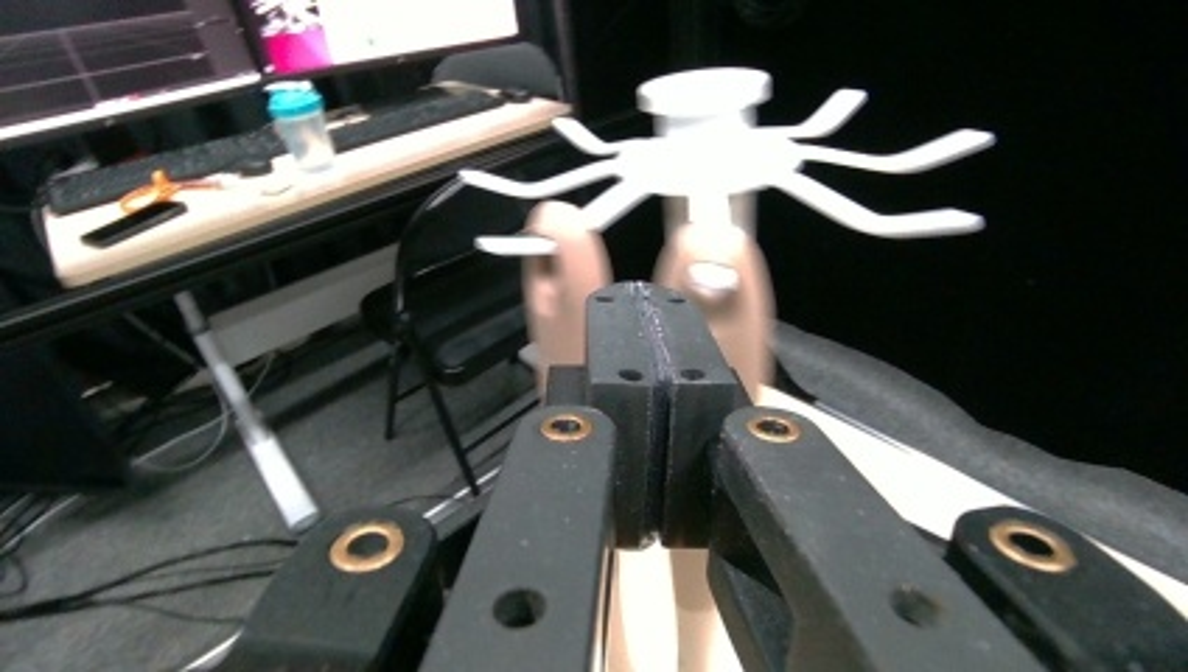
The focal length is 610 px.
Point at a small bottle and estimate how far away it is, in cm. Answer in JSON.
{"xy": [295, 102], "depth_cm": 113.0}
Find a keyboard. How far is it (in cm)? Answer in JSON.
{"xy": [85, 189], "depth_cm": 115.7}
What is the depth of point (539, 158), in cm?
113.6
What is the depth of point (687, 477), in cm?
8.9
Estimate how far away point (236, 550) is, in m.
1.388
